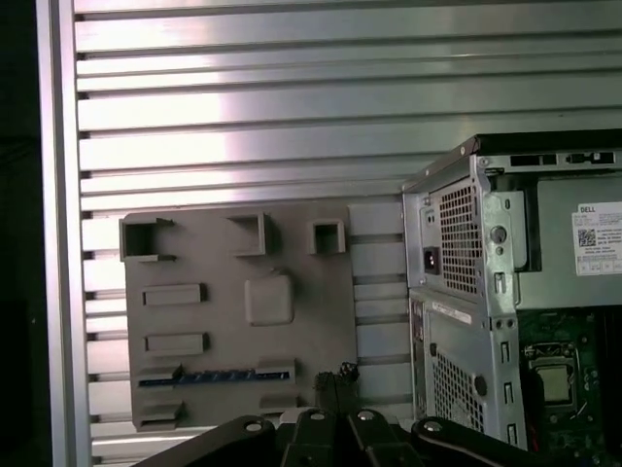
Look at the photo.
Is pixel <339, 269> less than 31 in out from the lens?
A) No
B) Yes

B) Yes

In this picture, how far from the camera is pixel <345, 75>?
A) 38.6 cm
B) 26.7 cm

A) 38.6 cm

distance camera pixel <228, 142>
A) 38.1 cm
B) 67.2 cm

A) 38.1 cm

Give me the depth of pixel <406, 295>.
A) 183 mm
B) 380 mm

B) 380 mm

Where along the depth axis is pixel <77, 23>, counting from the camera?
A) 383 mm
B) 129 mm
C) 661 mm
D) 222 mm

A) 383 mm

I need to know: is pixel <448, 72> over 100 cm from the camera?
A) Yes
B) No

B) No

